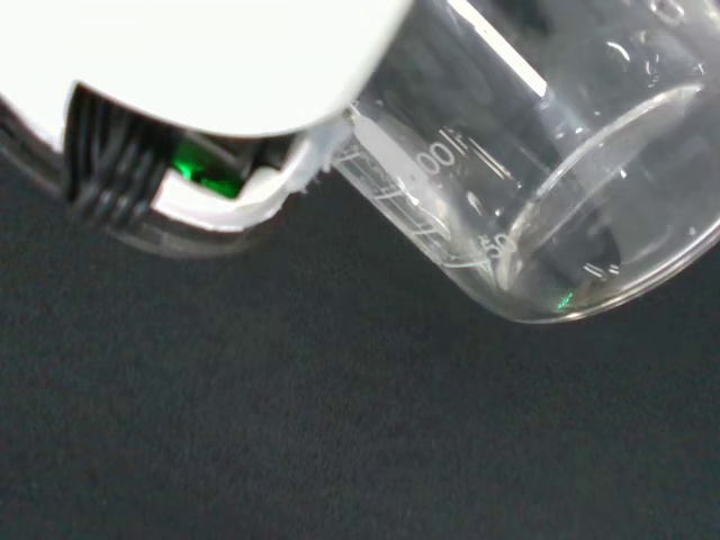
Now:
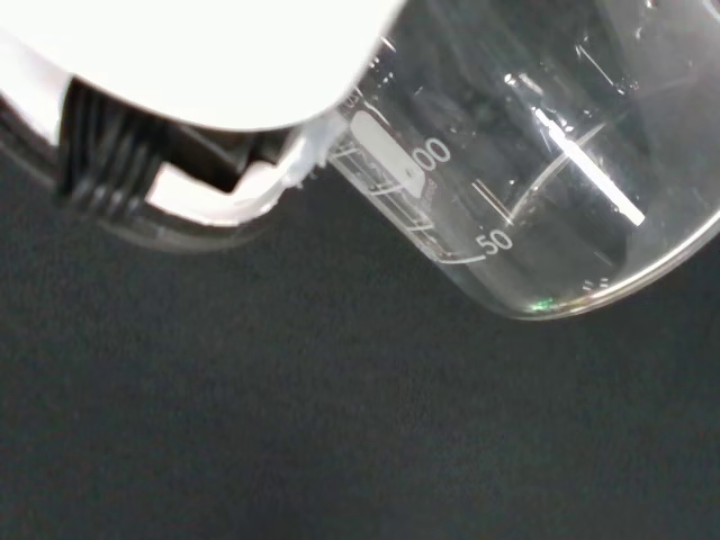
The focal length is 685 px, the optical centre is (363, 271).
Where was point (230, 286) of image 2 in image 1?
[265, 366]
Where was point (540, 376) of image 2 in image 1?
[619, 481]
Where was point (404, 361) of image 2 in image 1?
[455, 457]
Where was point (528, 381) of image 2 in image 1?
[604, 488]
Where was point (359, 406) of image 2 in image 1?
[406, 509]
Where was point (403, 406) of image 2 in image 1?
[456, 511]
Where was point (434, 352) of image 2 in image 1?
[490, 448]
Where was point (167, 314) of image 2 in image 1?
[200, 395]
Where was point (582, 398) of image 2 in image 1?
[673, 511]
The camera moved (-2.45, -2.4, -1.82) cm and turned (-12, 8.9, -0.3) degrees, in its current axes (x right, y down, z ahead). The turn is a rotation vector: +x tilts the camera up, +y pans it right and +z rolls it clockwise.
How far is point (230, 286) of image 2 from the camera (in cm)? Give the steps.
Same point in image 1: (265, 366)
Lens distortion: small
Without the rotation = (265, 366) rotated by (12, -8.9, 0.3) degrees = (154, 222)
Disparity in x = 154 − 230 = -76 px
Pixels from centre = 154 − 363 = -209 px
Depth = (focal length × move right − pixels from centre × move ahead) / disparity = (685 × (-2.45) − (-209) × (-1.82)) / (-76) = (-1678.25 − 380.38) / (-76) = -2058.63 / (-76) = 27.1 cm
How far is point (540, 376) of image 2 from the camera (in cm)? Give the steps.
Same point in image 1: (619, 481)
Lens distortion: small
Without the rotation = (619, 481) rotated by (12, -8.9, 0.3) degrees = (495, 327)
Disparity in y = 327 − 376 = -49 px
Pixels from centre = 327 − 271 = 56 px
Depth = (focal length × move down − pixels from centre × move ahead) / disparity = (685 × (-2.4) − 56 × (-1.82)) / (-49) = (-1644 − (-101.92)) / (-49) = -1542.08 / (-49) = 31.5 cm
